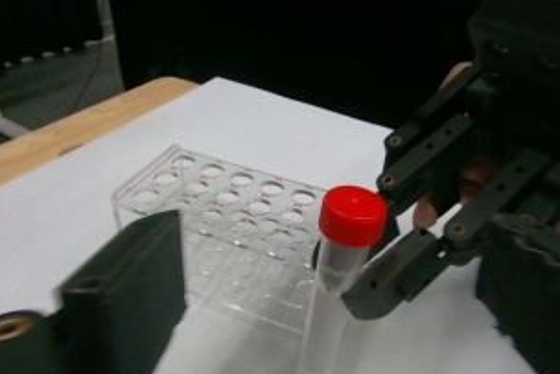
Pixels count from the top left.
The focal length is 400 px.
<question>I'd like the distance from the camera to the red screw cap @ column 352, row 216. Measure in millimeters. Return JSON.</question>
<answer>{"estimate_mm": 124}</answer>
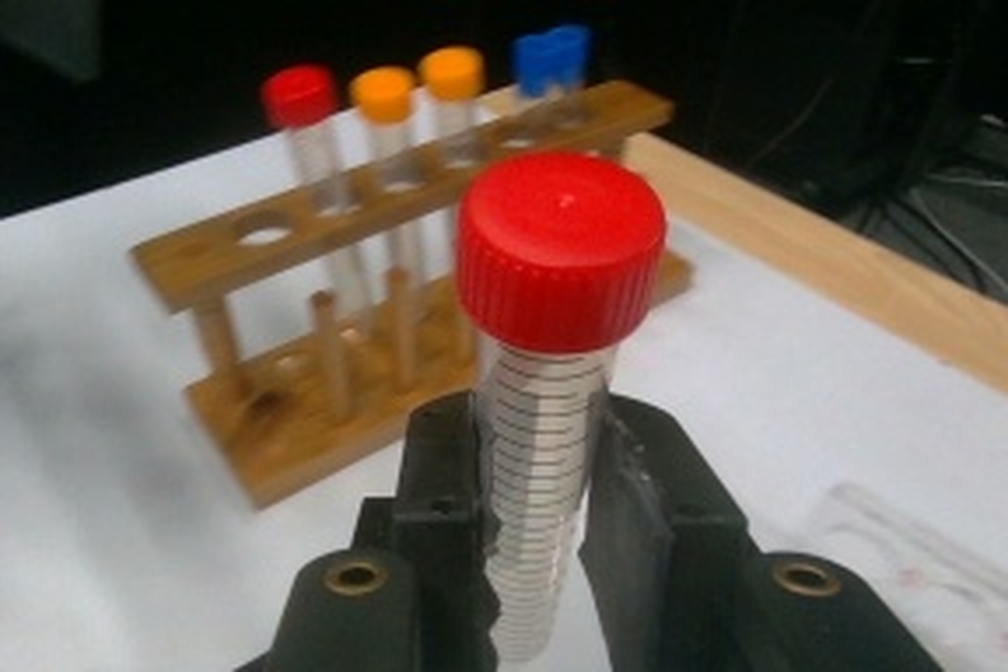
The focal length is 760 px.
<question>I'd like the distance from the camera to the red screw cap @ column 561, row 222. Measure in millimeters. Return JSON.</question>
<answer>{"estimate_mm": 61}</answer>
